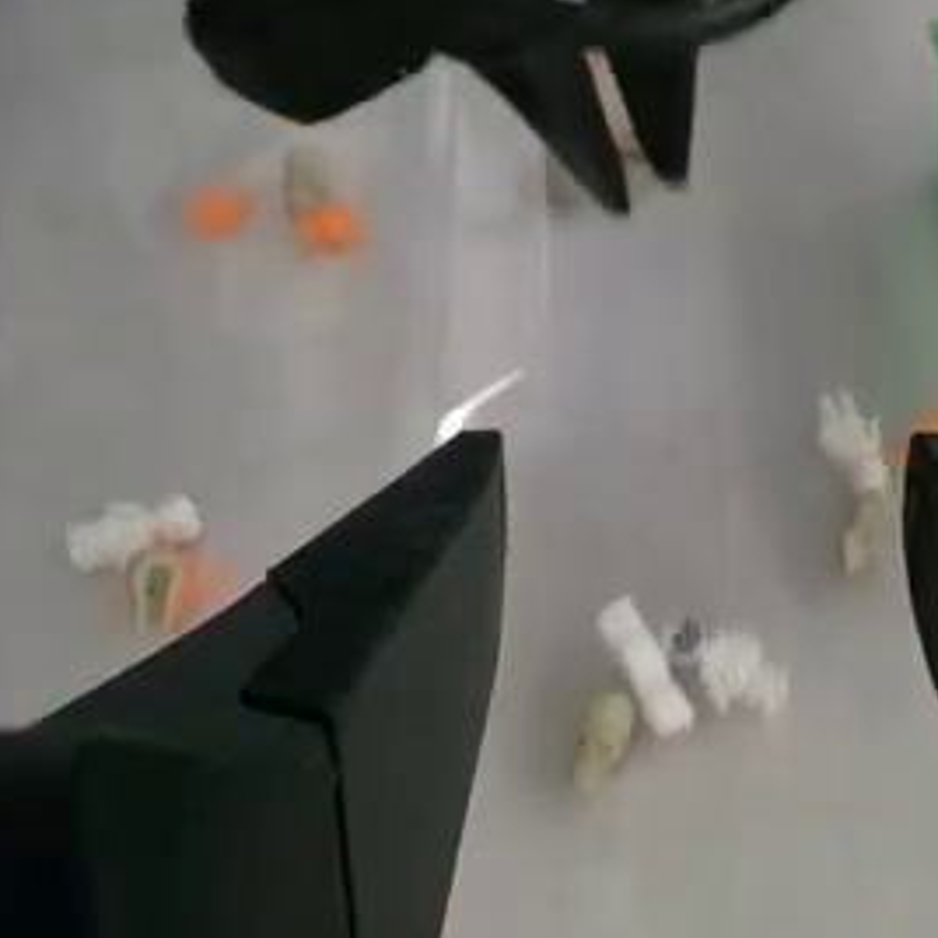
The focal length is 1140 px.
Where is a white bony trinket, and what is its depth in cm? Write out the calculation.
Position in the image: (666, 708)
Edge pixels: (611, 603), (678, 734)
Size in pixels = √((678 − 611)² + (734 − 603)²) = 147 px
Actual size ≈ 3.6 cm
Distance from the camera = focal length × actual size / size in pixels = 1140 × 3.6 / 147 = 27.9 cm
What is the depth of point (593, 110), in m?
0.310
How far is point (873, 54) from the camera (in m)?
0.491
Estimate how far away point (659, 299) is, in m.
0.391
